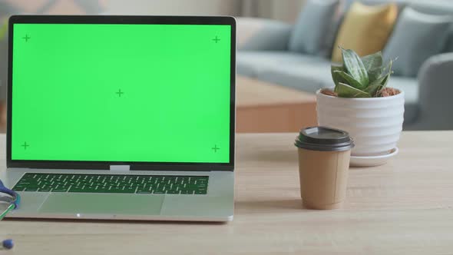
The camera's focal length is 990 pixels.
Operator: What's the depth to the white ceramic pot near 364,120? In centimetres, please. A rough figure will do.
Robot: about 164 centimetres
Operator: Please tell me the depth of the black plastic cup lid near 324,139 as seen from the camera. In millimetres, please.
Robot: about 1420 millimetres
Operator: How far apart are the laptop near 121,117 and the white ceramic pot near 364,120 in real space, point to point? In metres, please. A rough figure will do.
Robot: about 0.40 metres
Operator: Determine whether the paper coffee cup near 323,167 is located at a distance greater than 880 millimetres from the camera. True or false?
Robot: true
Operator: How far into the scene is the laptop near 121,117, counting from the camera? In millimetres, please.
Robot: about 1599 millimetres
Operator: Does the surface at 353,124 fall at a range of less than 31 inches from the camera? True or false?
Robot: false
